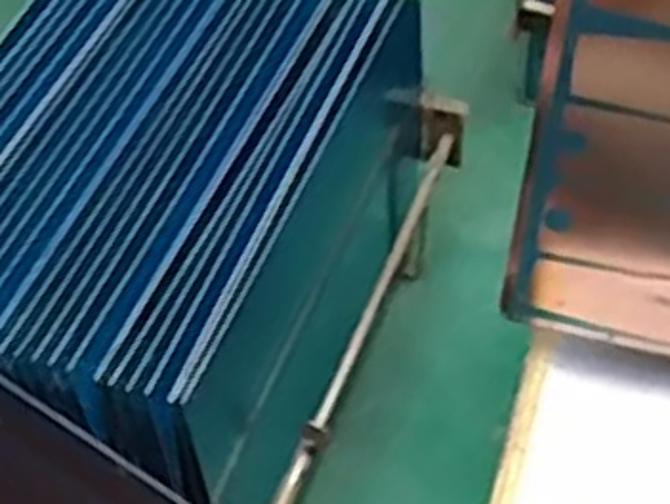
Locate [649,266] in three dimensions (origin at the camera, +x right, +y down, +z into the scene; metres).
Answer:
(0.151, 0.007, 0.591)

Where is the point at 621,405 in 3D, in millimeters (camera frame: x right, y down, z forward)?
(145, 78, 621)

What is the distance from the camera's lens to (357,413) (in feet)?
4.102

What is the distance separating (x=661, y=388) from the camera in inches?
24.51

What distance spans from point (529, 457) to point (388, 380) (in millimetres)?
673

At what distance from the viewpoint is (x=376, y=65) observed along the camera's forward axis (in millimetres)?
1147

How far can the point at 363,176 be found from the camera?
3.863 feet

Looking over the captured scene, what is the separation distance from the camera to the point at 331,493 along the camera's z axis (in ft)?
3.924

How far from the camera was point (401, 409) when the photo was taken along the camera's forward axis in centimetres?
125.7

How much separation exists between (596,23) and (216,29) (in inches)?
21.89

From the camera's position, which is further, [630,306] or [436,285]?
[436,285]

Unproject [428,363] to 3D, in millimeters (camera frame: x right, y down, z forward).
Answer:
(98, 118, 1285)

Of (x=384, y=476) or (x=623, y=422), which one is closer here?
(x=623, y=422)

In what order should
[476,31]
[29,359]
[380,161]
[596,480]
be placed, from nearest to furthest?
[596,480]
[29,359]
[380,161]
[476,31]

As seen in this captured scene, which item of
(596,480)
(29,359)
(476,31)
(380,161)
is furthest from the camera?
(476,31)

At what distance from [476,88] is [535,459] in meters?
0.780

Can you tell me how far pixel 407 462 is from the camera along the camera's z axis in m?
1.226

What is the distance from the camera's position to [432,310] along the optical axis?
1306 millimetres

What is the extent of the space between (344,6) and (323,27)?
1.16 inches

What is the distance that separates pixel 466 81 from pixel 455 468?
1.373 feet

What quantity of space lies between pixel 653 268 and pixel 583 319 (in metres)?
0.047

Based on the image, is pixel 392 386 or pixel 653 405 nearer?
pixel 653 405

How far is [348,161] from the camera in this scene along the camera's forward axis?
1.163 metres
